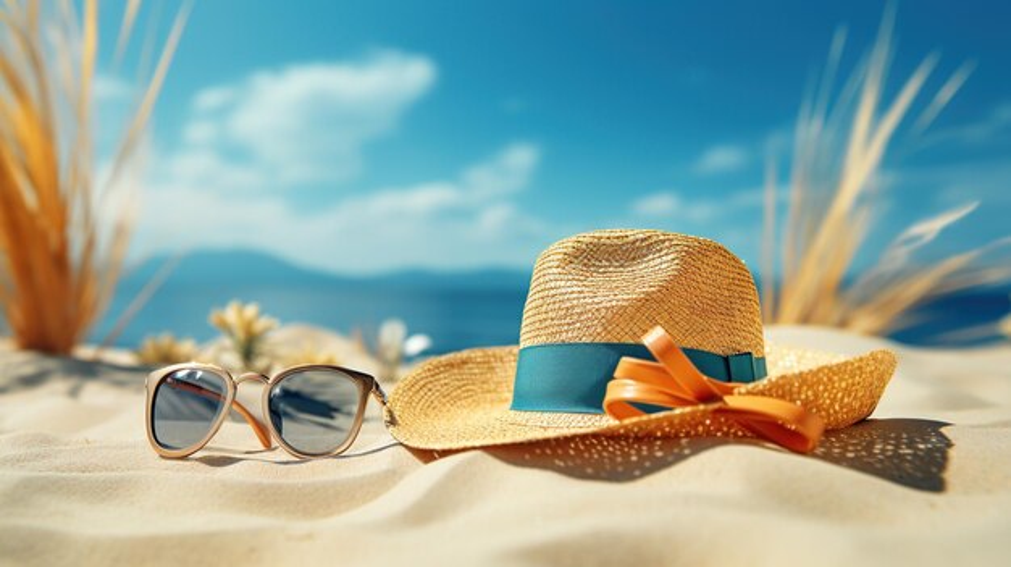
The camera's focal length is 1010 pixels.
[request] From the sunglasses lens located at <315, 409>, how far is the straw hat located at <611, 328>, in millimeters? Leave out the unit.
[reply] 227
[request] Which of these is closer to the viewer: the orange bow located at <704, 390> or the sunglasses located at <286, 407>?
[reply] orange bow
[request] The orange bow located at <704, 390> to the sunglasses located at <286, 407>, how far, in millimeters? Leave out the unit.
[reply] 276
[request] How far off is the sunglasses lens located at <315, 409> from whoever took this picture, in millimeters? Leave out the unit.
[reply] 694
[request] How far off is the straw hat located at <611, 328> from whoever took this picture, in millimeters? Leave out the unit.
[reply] 590
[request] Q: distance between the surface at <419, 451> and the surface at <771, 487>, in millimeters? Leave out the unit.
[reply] 217
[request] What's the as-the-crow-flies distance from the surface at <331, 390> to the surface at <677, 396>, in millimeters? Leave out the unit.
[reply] 254
